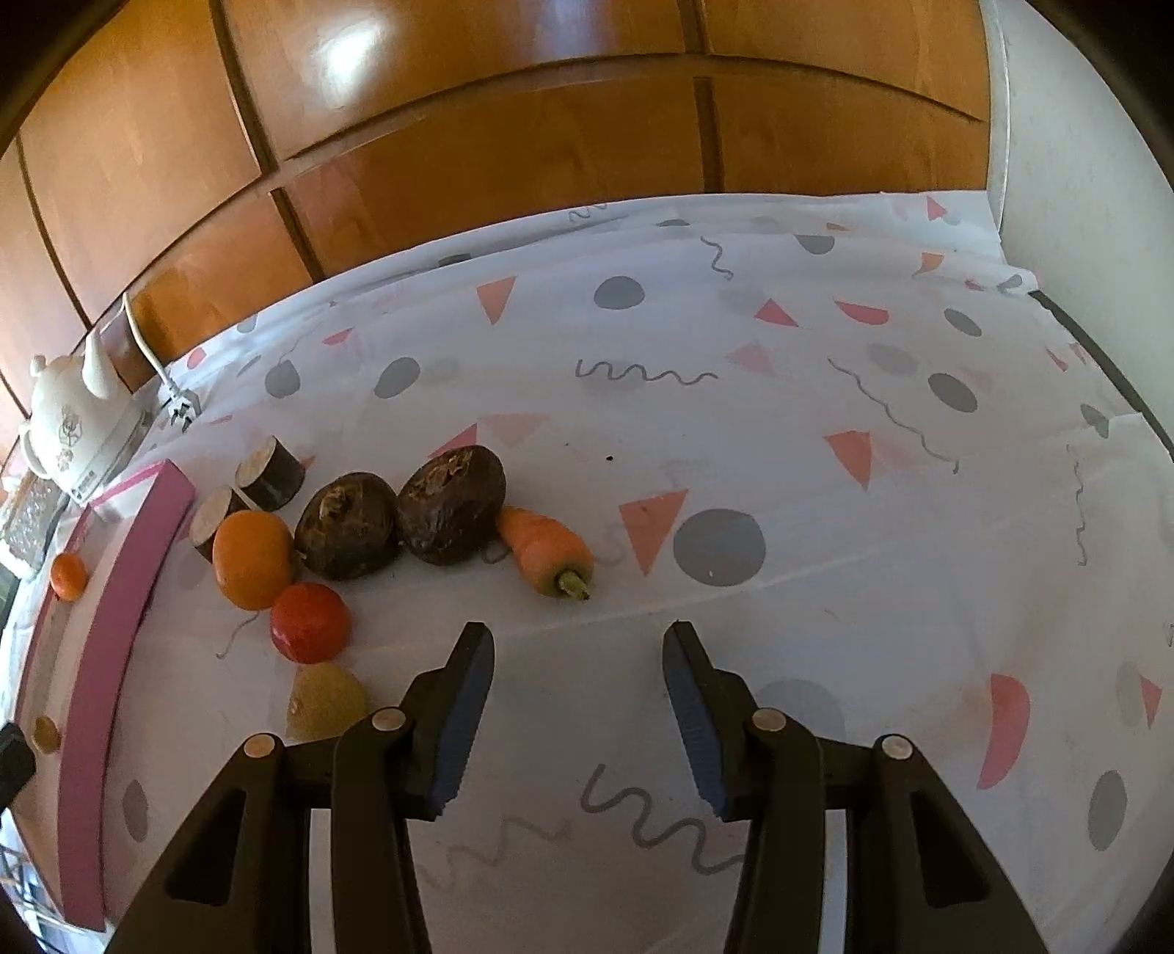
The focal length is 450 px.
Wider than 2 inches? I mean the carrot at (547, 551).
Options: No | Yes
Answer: No
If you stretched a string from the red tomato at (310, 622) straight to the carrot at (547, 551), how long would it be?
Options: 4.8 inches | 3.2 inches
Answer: 3.2 inches
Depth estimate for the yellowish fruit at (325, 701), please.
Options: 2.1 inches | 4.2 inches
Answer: 4.2 inches
